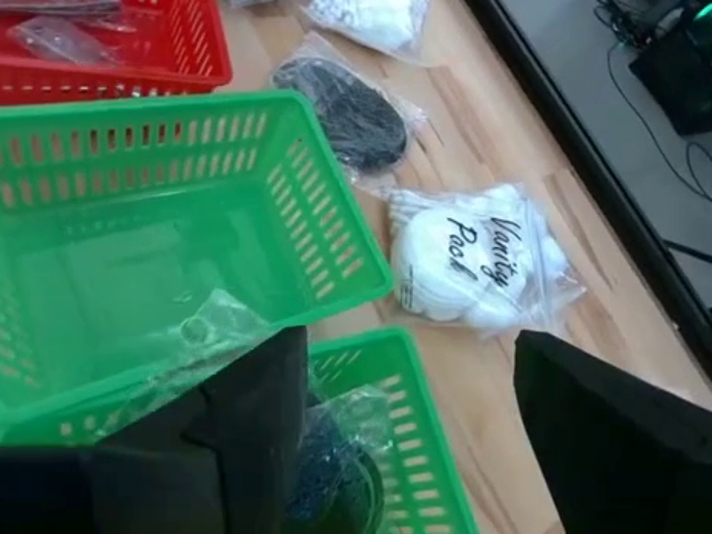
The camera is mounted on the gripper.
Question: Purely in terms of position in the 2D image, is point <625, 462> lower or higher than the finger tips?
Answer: lower

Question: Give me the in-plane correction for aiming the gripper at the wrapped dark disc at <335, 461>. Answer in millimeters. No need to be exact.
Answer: left: 21 mm, then down: 80 mm

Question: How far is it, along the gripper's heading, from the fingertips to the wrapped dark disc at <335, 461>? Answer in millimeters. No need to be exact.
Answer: approx. 52 mm

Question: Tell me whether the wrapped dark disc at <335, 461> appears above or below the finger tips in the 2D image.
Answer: below

